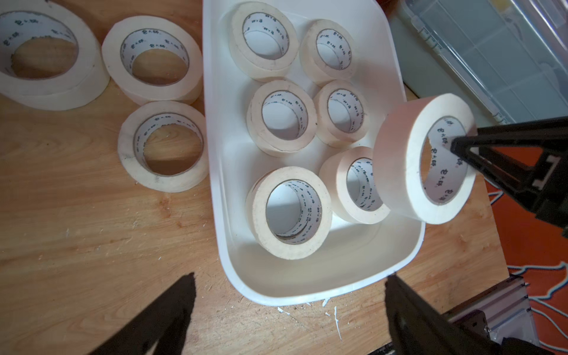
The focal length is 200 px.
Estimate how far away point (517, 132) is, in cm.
17.0
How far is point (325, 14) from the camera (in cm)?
38.5
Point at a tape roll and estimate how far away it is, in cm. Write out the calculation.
Pixel: (158, 114)
Opposite edges: (159, 101), (165, 191)
Apparent size = sqrt((165 - 159)^2 + (191 - 101)^2) = 90 px
Physical size ≈ 11.2 cm
Distance from the camera = focal length * physical size / apparent size = 200 * 11.2 / 90 = 24.9 cm
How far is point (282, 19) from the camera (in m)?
0.34
